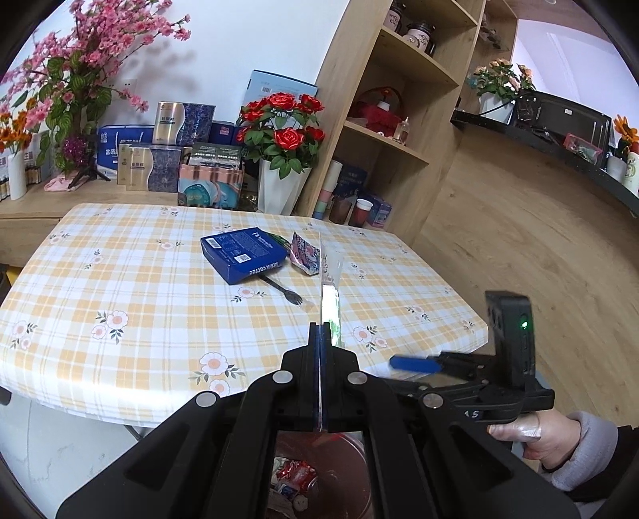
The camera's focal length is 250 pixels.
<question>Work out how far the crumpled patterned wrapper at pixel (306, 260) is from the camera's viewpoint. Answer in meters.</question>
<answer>Approximately 0.547 meters</answer>
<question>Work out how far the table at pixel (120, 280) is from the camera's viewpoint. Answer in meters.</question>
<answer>Approximately 0.335 meters</answer>
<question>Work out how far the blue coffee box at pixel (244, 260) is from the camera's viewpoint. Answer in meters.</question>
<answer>Approximately 0.449 meters</answer>
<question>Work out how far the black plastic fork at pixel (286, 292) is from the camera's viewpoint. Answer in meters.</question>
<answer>Approximately 0.470 meters</answer>
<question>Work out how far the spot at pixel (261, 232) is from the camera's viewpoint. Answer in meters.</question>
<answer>Approximately 0.551 meters</answer>
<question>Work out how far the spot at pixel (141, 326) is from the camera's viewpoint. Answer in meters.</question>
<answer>Approximately 0.289 meters</answer>
